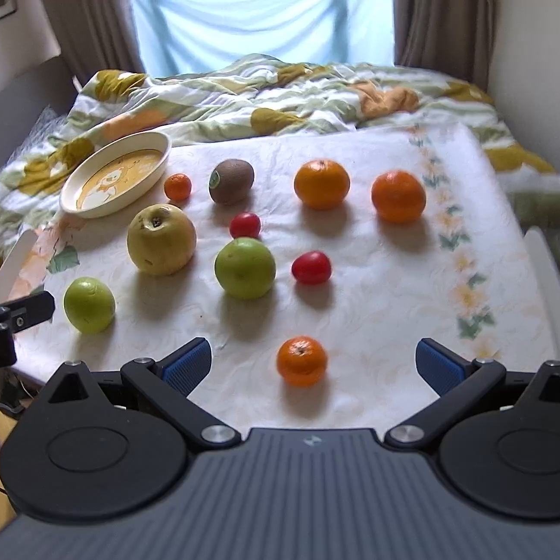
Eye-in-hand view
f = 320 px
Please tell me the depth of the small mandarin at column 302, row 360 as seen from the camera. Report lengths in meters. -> The camera is 0.209m from the small mandarin at column 302, row 360.
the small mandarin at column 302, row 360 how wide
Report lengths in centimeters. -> Looks like 3.5cm.
